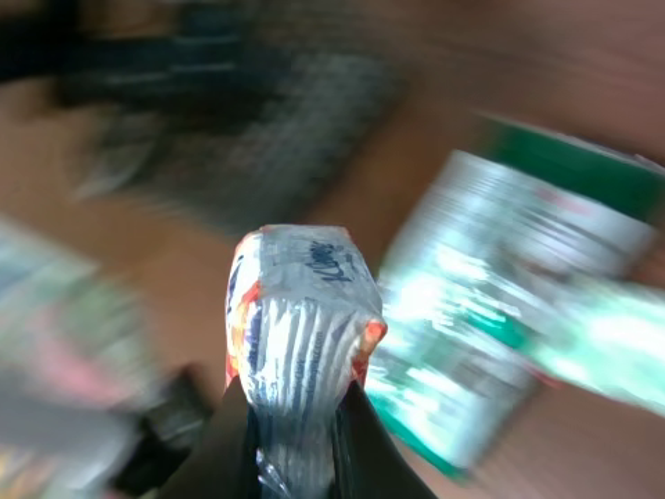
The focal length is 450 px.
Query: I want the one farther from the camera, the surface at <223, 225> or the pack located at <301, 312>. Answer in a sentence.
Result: Of the pair the surface at <223, 225> and the pack located at <301, 312>, the one farther out is the surface at <223, 225>.
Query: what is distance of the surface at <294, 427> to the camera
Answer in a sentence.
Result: In camera coordinates, the surface at <294, 427> has a depth of 7.5 cm.
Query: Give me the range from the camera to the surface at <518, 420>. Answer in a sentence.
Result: The surface at <518, 420> lies at roughly 38.5 cm from the camera.
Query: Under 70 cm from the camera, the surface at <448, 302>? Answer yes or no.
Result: yes
